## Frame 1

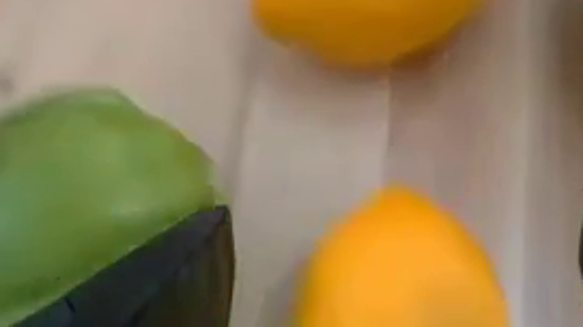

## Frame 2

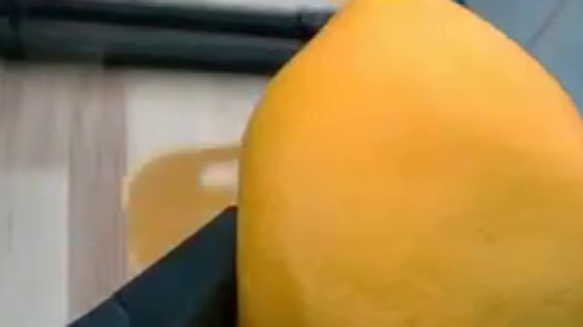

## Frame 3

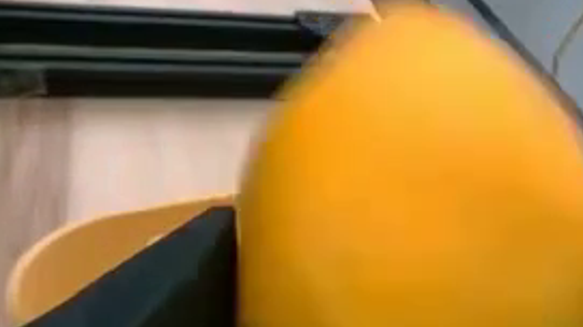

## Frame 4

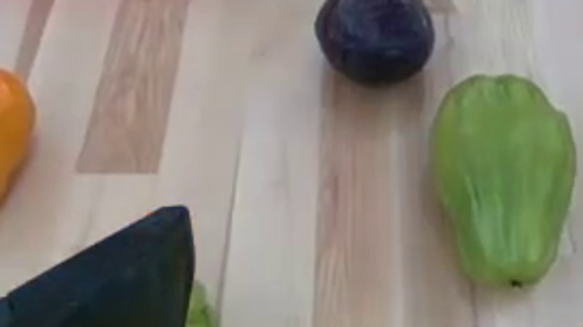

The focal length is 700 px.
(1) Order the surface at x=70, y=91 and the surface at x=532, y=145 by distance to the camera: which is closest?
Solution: The surface at x=532, y=145
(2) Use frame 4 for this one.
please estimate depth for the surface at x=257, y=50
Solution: 0.429 m
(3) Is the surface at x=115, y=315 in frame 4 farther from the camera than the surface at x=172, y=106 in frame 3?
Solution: No
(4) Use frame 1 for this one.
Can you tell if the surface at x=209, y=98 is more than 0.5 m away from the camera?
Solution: No
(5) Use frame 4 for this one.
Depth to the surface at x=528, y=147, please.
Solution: 0.317 m
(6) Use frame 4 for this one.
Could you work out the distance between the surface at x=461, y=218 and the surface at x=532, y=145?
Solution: 0.047 m
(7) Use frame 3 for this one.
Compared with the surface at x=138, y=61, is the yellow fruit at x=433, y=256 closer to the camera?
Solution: Yes
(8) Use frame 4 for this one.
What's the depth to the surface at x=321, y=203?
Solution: 0.370 m
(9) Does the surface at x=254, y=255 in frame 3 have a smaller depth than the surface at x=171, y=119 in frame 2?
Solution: Yes
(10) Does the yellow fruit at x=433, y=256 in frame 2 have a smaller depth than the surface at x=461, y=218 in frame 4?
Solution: Yes
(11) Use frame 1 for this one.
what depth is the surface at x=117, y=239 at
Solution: 0.154 m
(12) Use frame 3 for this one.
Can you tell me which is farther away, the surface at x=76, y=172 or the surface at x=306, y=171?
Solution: The surface at x=76, y=172
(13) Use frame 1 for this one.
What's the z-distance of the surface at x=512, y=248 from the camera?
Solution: 0.204 m
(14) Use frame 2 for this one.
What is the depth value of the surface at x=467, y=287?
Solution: 0.075 m
